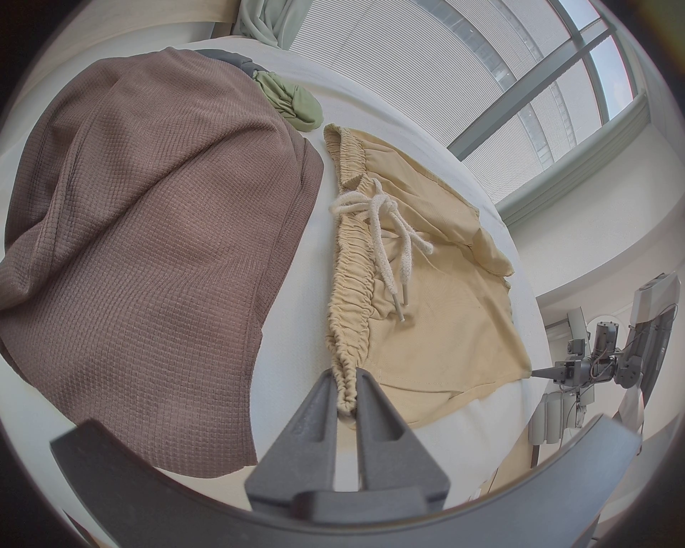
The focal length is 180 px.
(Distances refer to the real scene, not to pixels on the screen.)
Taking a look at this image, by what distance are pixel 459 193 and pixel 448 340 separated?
50.9cm

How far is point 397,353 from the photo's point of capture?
0.455 feet

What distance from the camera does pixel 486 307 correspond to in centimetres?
24.7

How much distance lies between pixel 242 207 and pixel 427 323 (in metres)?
0.188

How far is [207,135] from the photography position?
85 mm

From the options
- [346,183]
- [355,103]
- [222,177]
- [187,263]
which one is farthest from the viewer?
[355,103]

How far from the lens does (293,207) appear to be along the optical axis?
5.74 inches

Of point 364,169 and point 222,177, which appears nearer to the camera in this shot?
point 222,177

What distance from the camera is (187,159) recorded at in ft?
0.262

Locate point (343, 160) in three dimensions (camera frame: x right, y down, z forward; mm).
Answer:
(1, -116, 170)

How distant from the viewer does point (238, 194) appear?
0.107 meters

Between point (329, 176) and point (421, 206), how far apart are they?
0.105 meters

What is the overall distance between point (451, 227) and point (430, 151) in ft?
1.773

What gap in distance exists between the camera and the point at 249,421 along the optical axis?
0.068 metres

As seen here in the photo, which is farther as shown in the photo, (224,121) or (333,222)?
(333,222)

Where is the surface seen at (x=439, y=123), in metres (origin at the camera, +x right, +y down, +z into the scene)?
(0.671, -1.054, 0.968)

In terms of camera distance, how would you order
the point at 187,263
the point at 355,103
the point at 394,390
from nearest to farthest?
the point at 187,263 → the point at 394,390 → the point at 355,103

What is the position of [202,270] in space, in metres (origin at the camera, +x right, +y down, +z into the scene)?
(-0.071, -0.002, 0.081)

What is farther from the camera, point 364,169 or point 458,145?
point 458,145

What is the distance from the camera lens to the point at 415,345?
152mm

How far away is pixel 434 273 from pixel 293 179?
7.10 inches

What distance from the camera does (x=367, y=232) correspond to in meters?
0.138

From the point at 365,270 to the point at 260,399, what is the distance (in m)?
0.099
